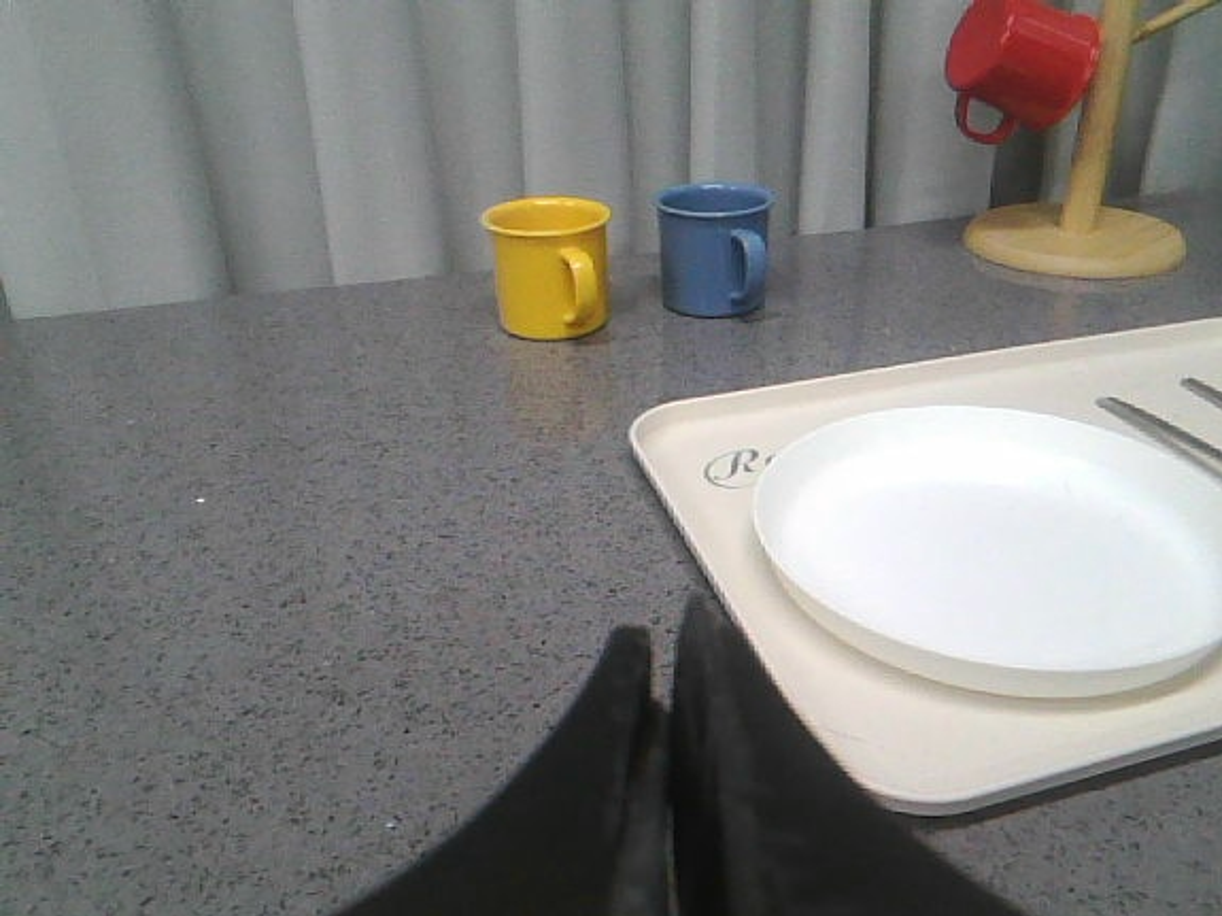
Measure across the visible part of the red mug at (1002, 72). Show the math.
Real size ≈ 9.0 cm
Endpoints: (946, 72), (1093, 72)
Apparent size = 1093 − 946 = 147 px
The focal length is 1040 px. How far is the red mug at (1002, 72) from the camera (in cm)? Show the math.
Distance from the camera = focal length × real size / apparent size = 1040 × 9.0 / 147 = 63.7 cm
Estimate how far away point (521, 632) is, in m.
0.374
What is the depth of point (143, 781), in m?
0.316
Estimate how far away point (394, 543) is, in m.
0.428
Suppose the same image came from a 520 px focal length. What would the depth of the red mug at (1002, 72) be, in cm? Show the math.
Distance from the camera = focal length × real size / apparent size = 520 × 9.0 / 147 = 31.8 cm
